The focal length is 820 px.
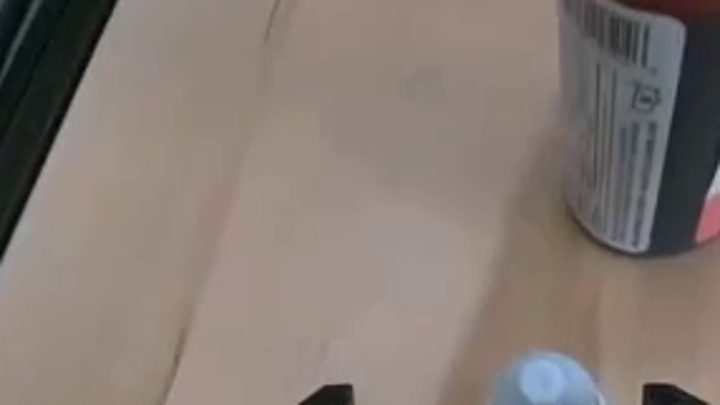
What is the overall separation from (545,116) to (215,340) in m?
0.09

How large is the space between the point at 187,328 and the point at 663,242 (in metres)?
0.10

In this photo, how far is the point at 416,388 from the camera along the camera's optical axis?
6.03 inches

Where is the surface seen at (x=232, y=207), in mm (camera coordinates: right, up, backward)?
(-28, -1, -185)

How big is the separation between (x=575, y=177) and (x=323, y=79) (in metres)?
0.07

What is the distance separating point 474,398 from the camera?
14.9 centimetres

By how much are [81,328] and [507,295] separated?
0.09m

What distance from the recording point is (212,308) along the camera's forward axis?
173 millimetres

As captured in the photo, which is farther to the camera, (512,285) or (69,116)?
(69,116)

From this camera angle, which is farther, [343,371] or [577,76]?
[343,371]

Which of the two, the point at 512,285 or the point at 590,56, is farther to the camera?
the point at 512,285

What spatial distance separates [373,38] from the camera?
0.20m

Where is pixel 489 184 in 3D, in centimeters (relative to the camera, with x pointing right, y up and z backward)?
(2.8, 0.4, -17.3)

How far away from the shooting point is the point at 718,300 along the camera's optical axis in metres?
0.15

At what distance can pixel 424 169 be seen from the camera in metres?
0.18

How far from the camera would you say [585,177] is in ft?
0.47

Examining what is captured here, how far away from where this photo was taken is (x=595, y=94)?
4.75 inches

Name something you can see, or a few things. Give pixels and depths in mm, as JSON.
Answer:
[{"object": "larger red bottle", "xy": [693, 38], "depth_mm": 102}]
